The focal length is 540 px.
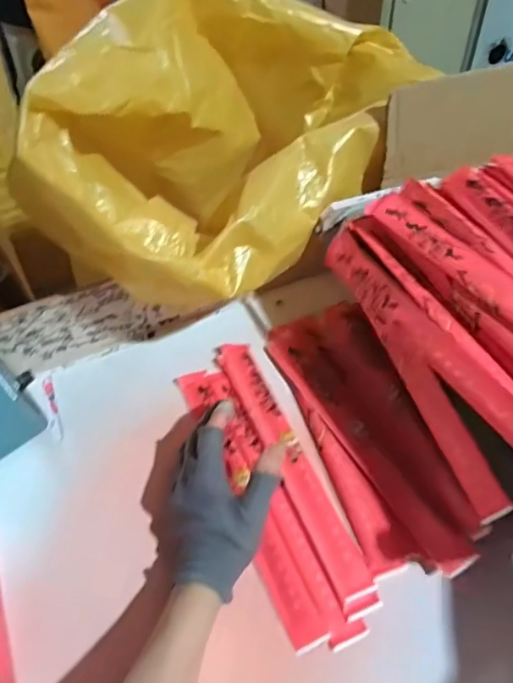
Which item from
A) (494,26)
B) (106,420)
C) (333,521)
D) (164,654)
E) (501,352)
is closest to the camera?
(164,654)

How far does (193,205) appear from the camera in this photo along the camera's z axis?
0.73m

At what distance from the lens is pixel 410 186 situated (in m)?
0.50

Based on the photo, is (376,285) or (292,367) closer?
(376,285)

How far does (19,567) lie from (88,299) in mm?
256

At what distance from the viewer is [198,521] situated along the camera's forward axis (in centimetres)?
41.9

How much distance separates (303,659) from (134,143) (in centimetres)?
51.1

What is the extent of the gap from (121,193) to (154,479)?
26.8 centimetres

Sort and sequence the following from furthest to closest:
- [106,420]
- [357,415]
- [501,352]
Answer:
[106,420] > [357,415] > [501,352]

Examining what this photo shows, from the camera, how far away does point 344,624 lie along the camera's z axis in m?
0.42

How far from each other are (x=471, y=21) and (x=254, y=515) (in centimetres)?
110.9

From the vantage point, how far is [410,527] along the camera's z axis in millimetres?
456

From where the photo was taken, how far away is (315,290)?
0.63m

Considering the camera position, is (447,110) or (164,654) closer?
(164,654)

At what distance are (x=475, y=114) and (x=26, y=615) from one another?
630mm

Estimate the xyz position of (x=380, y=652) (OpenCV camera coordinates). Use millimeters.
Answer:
(92, 231, 404)

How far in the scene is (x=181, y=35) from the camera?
0.55 metres

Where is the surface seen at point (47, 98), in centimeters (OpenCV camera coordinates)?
(-16.2, -18.9, 42.4)

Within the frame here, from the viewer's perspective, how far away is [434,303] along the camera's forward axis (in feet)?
1.44

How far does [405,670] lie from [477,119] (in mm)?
508

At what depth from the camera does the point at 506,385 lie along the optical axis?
38.3cm

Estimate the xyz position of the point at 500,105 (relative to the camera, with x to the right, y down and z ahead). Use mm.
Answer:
(251, -243, 560)
